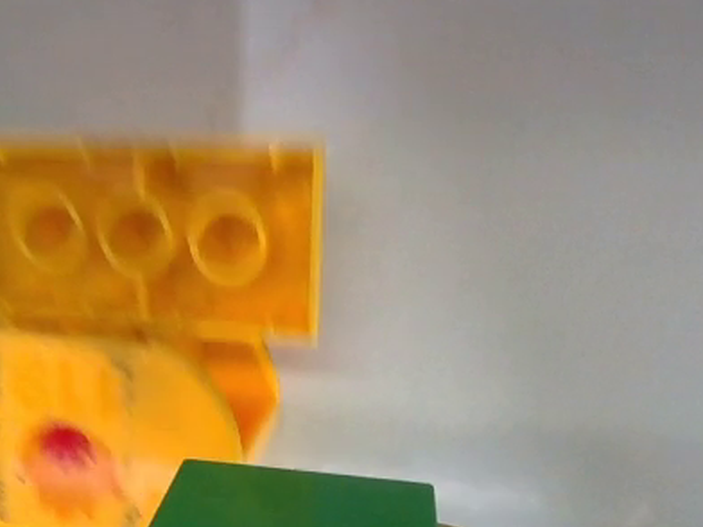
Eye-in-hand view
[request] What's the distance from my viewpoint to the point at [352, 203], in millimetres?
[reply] Approximately 134mm.
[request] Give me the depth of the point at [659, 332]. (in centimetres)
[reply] Approximately 13cm.
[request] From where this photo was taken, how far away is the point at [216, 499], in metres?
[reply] Approximately 0.08m.
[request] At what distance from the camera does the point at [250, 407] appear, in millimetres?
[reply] Approximately 132mm.
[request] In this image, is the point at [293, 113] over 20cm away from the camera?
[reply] No.
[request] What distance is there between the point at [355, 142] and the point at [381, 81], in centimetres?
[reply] Approximately 1cm.
